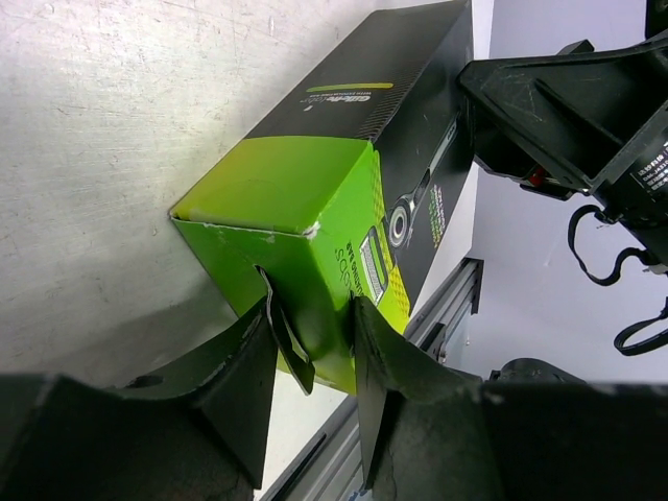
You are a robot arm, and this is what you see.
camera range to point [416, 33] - 7 in
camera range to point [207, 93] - 5 in
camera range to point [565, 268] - 24 in
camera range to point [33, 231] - 4 in
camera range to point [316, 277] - 5 in
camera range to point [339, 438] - 11 in
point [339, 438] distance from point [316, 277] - 8 in
